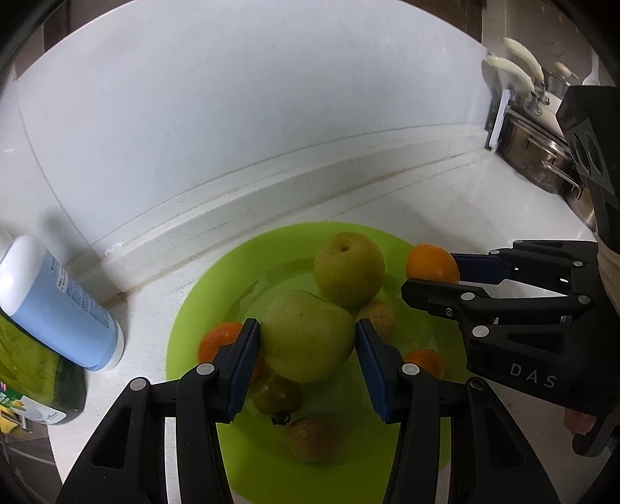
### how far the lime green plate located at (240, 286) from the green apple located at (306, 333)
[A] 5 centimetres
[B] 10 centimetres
B

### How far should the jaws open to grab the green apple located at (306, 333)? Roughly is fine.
4 centimetres

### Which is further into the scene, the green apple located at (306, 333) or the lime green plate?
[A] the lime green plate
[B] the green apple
A

